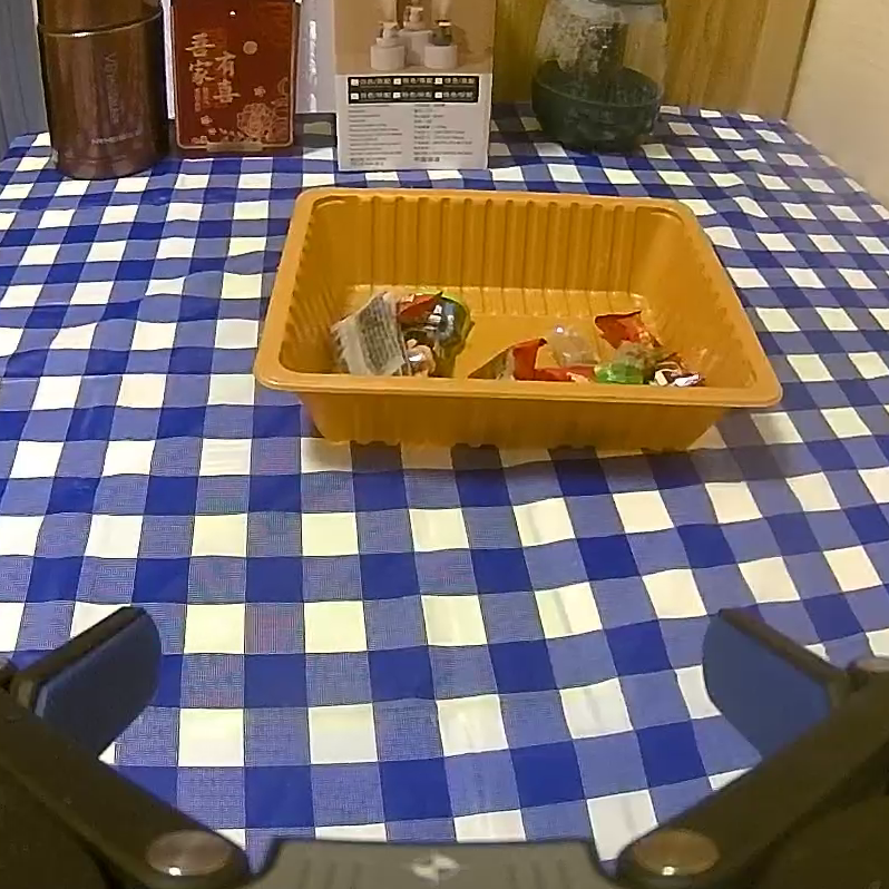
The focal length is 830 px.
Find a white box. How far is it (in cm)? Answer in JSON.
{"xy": [414, 12], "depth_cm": 61.8}
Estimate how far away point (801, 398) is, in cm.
51.2
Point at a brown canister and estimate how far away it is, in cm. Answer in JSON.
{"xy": [99, 2], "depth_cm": 58.4}
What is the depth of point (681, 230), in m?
0.540
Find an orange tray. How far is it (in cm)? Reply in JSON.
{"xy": [533, 263], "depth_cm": 57.4}
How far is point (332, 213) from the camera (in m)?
0.553
